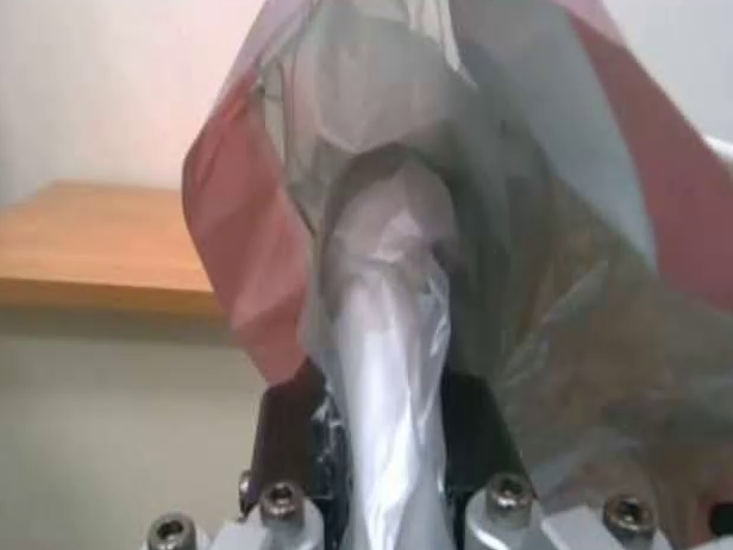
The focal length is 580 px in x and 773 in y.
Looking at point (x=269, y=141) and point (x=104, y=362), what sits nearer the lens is point (x=269, y=141).
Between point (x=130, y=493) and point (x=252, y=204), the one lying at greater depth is point (x=130, y=493).
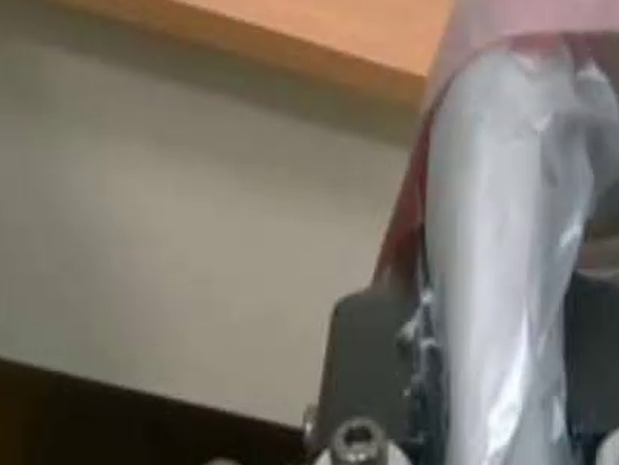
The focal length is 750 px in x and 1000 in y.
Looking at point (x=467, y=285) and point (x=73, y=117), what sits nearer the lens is point (x=467, y=285).
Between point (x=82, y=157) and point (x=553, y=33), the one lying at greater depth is point (x=82, y=157).
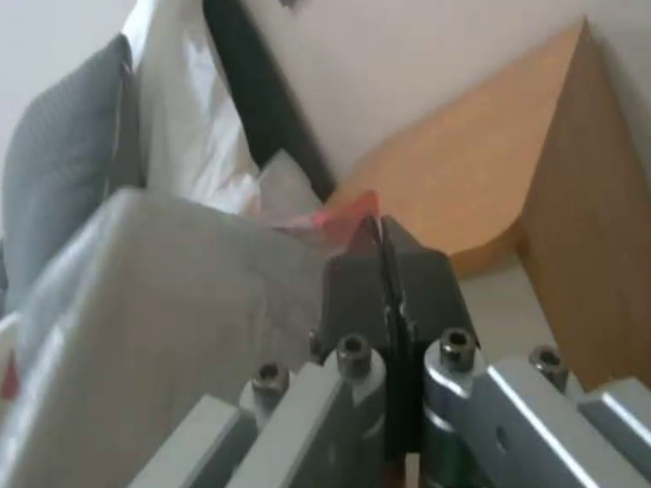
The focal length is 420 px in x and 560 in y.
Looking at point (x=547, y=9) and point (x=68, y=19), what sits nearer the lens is point (x=547, y=9).
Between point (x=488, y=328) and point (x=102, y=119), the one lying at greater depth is point (x=102, y=119).
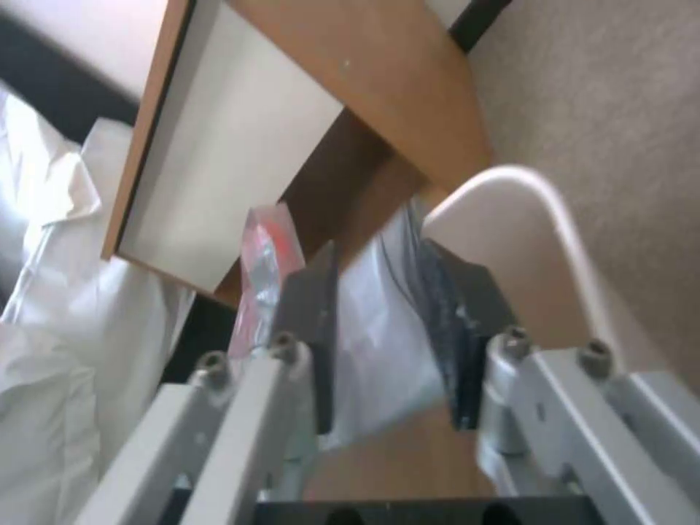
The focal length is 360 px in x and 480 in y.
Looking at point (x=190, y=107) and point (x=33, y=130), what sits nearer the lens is point (x=190, y=107).
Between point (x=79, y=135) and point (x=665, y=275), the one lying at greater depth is point (x=79, y=135).
